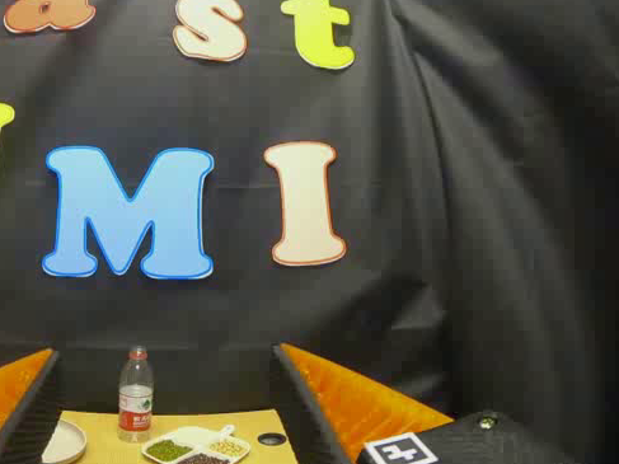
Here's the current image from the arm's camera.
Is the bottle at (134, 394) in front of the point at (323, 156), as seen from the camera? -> yes
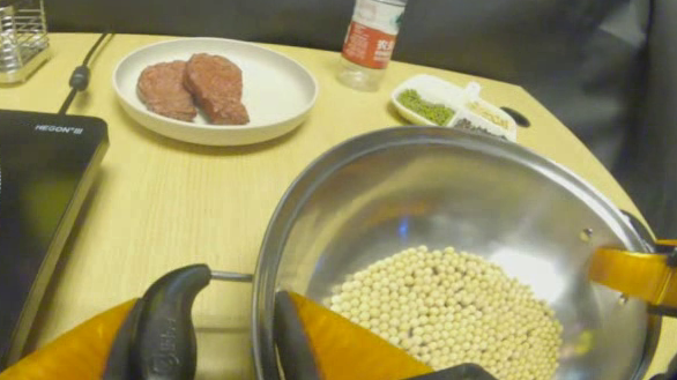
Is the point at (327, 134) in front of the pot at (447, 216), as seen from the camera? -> no
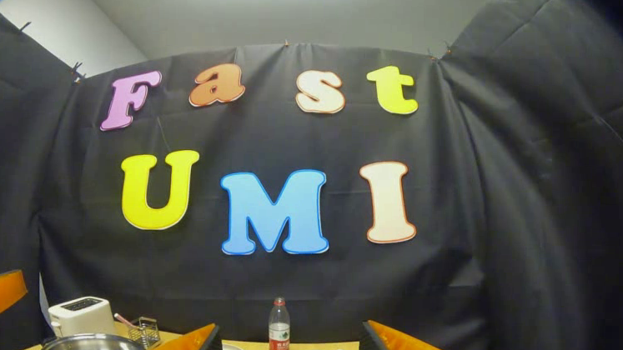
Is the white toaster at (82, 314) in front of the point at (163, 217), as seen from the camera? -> yes
